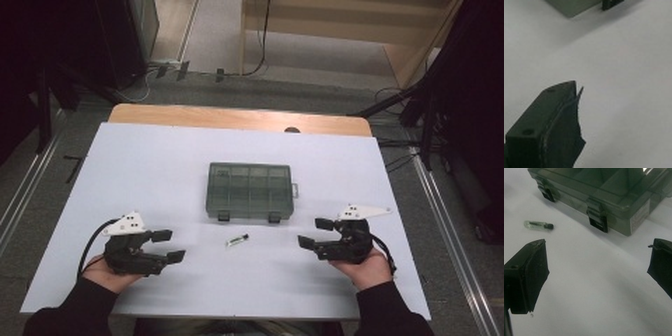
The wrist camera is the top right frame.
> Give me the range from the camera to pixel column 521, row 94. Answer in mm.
160 millimetres.
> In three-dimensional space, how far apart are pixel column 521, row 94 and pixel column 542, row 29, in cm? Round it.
5 centimetres.
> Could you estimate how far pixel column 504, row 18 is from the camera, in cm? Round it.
19 centimetres.
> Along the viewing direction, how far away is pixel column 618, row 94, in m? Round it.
0.17 metres.
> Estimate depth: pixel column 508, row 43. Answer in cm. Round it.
18 centimetres.
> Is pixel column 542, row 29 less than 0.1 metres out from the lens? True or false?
False.
